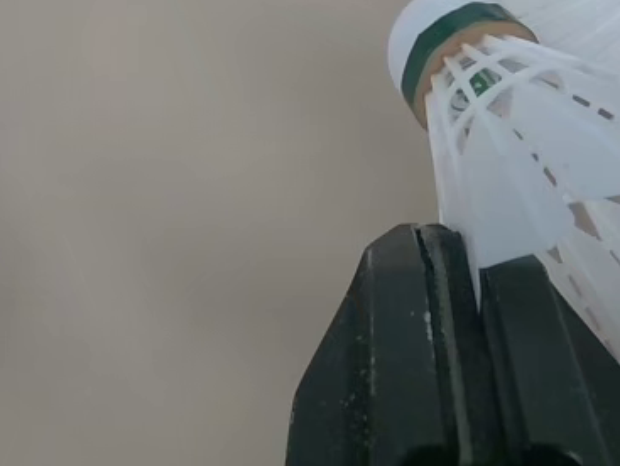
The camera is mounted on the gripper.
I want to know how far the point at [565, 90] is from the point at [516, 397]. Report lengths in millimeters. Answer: approximately 53 millimeters
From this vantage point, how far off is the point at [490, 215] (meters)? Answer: approximately 0.082 meters
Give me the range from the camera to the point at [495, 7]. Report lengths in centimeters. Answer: approximately 11.0 centimeters
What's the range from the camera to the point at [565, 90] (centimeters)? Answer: approximately 9.3 centimeters
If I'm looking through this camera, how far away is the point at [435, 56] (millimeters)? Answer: approximately 106 millimeters
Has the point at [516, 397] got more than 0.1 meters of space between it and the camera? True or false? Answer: false
